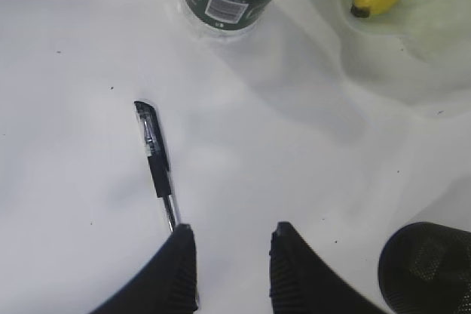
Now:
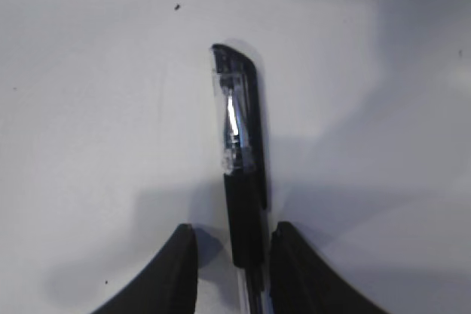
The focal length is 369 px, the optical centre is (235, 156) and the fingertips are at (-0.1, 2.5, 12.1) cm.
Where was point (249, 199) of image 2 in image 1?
[161, 164]
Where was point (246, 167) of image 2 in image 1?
[157, 151]
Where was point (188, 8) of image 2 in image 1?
[116, 88]
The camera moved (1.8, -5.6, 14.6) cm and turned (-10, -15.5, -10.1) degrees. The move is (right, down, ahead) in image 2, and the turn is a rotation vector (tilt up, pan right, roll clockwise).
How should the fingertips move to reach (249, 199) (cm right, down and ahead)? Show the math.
In image 1: (161, 164)
Lens distortion: small
Without the rotation = (161, 164) rotated by (10, 15.5, 10.1) degrees = (267, 95)
Shift in y = 95 - 199 = -104 px
Pixels from centre = 95 - 156 = -61 px
Depth = (focal length * move down - pixels from centre * move ahead) / shift = (369 * (-5.6) - (-61) * 14.6) / (-104) = (-2066.4 - (-890.6)) / (-104) = -1175.8 / (-104) = 11.3 cm
Right of the camera = (x - centre x) * depth / focal length = (249 - 235) * 11.3 / 369 = 0.4 cm
Down from the camera = (y - centre y) * depth / focal length = (199 - 156) * 11.3 / 369 = 1.3 cm
Offset = (right, down, depth) - fingertips = (0.4, 1.3, 11.3) - (-0.1, 2.5, 12.1) = (0.5, -1.2, -0.8) cm
Would the fingertips close on that exact spot? maybe
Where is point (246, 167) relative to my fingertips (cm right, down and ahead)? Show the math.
In image 1: (157, 151)
Lens distortion: small
Without the rotation = (157, 151) rotated by (10, 15.5, 10.1) degrees = (265, 82)
Shift in y = 82 - 167 = -85 px
Pixels from centre = 82 - 156 = -74 px
Depth = (focal length * move down - pixels from centre * move ahead) / shift = (369 * (-5.6) - (-74) * 14.6) / (-85) = (-2066.4 - (-1080.4)) / (-85) = -986 / (-85) = 11.6 cm
Right of the camera = (x - centre x) * depth / focal length = (246 - 235) * 11.6 / 369 = 0.3 cm
Down from the camera = (y - centre y) * depth / focal length = (167 - 156) * 11.6 / 369 = 0.3 cm
Offset = (right, down, depth) - fingertips = (0.3, 0.3, 11.6) - (-0.1, 2.5, 12.1) = (0.4, -2.2, -0.5) cm
Would the fingertips close on that exact spot? no
